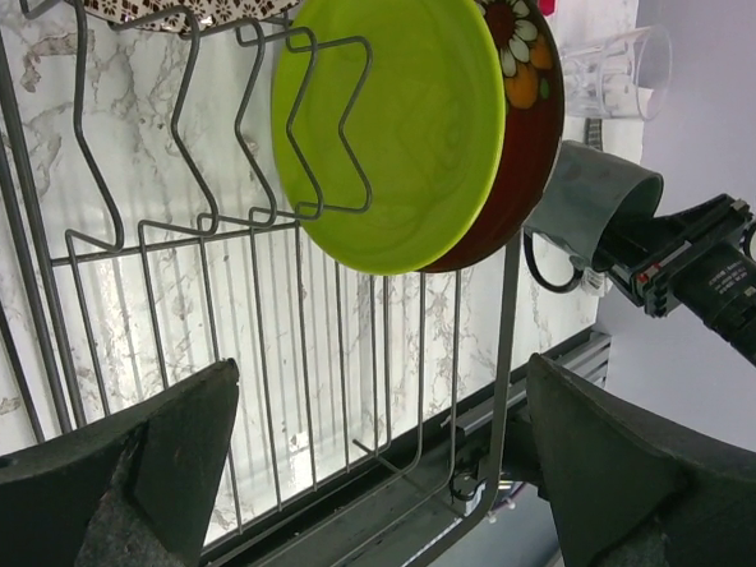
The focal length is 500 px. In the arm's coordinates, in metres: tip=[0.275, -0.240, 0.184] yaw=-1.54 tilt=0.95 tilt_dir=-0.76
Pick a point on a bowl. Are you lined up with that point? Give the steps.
Bowl: at (516, 24)
Going straight down, the gripper lands at: (156, 283)
Offset right in the picture ≈ 0.126 m
Offset up in the picture ≈ 0.123 m
Picture right, in the arm's axes = (cos(yaw), sin(yaw)) = (cos(-1.54), sin(-1.54)) = (0.031, -1.000)
Picture up, in the arm's axes = (-sin(yaw), cos(yaw)) = (1.000, 0.031)
Move = offset right × picture right + offset up × picture up = 0.126 × (0.031, -1.000) + 0.123 × (1.000, 0.031) = (0.127, -0.122) m
Target = tip + move = (0.275, -0.240) + (0.127, -0.122) = (0.402, -0.362) m
Length of the move = √(0.127² + (-0.122)²) = 0.176 m
Lined up (within 0.02 m)? 0.176 ≥ 0.02, so no
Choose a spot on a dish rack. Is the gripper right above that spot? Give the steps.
Dish rack: at (119, 300)
Going straight down, the gripper lands at: (156, 283)
Offset right in the picture ≈ -0.019 m
Offset up in the picture ≈ -0.005 m
Picture right, in the arm's axes = (cos(yaw), sin(yaw)) = (cos(-1.54), sin(-1.54)) = (0.031, -1.000)
Picture up, in the arm's axes = (-sin(yaw), cos(yaw)) = (1.000, 0.031)
Move = offset right × picture right + offset up × picture up = -0.019 × (0.031, -1.000) + (-0.005) × (1.000, 0.031) = (-0.006, 0.019) m
Target = tip + move = (0.275, -0.240) + (-0.006, 0.019) = (0.269, -0.221) m
Length of the move = √((-0.006)² + 0.019²) = 0.01992 m
Lined up (within 0.02 m)? 0.01992 < 0.02, so yes
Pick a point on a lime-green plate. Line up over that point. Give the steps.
Lime-green plate: at (425, 120)
Going straight down, the gripper lands at: (156, 283)
Offset right in the picture ≈ 0.097 m
Offset up in the picture ≈ 0.081 m
Picture right, in the arm's axes = (cos(yaw), sin(yaw)) = (cos(-1.54), sin(-1.54)) = (0.031, -1.000)
Picture up, in the arm's axes = (-sin(yaw), cos(yaw)) = (1.000, 0.031)
Move = offset right × picture right + offset up × picture up = 0.097 × (0.031, -1.000) + 0.081 × (1.000, 0.031) = (0.084, -0.094) m
Target = tip + move = (0.275, -0.240) + (0.084, -0.094) = (0.359, -0.334) m
Length of the move = √(0.084² + (-0.094)²) = 0.126 m
Lined up before moving (within 0.02 m)? 0.126 ≥ 0.02, so no
